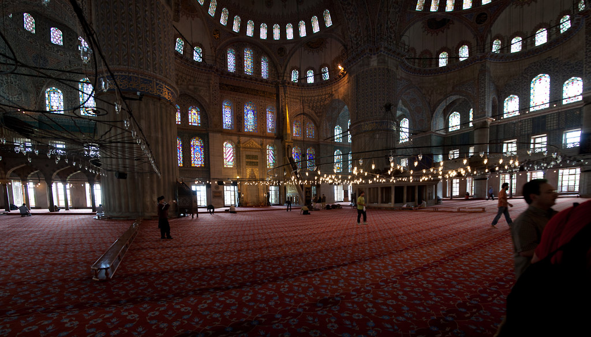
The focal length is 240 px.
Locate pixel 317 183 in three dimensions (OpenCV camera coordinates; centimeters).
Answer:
(144, 100, 1588)

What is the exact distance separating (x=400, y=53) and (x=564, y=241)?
15357 millimetres

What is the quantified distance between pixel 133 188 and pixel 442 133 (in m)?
18.6

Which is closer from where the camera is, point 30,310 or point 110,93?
point 30,310

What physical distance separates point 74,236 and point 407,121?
20246 mm

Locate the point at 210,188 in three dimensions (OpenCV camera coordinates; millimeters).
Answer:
(-5489, 1302, 15359)

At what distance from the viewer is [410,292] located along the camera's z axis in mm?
2275

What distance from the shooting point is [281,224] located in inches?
279

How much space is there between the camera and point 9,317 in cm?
193

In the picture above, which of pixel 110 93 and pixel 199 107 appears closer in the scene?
pixel 110 93

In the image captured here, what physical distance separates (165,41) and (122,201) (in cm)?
593

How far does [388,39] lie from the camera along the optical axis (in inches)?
515

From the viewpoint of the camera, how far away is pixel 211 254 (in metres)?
3.70

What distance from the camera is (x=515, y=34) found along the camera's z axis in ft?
45.6

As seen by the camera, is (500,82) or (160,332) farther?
(500,82)

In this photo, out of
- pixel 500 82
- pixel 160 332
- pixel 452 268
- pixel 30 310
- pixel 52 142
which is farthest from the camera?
pixel 500 82

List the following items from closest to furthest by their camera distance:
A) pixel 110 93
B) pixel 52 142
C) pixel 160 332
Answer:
pixel 160 332, pixel 110 93, pixel 52 142

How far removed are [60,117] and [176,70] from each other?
21.3 ft

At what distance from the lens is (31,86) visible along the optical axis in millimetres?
11328

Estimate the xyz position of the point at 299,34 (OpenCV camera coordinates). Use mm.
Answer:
(281, -10073, 17844)

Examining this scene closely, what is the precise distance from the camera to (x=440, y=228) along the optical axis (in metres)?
5.59

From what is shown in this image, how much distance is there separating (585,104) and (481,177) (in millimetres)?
6394

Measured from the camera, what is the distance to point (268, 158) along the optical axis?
57.3 ft
